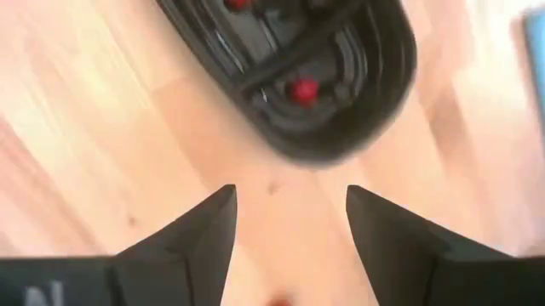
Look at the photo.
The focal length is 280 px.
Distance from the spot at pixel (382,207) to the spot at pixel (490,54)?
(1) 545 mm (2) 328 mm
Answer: (2) 328 mm
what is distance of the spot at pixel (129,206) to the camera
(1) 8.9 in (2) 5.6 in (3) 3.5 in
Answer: (1) 8.9 in
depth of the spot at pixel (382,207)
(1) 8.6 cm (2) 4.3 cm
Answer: (1) 8.6 cm
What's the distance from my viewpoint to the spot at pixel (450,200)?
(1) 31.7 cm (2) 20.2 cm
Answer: (1) 31.7 cm
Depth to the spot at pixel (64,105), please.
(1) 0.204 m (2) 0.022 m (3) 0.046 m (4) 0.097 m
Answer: (1) 0.204 m
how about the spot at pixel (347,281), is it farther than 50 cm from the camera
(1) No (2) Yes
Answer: (1) No
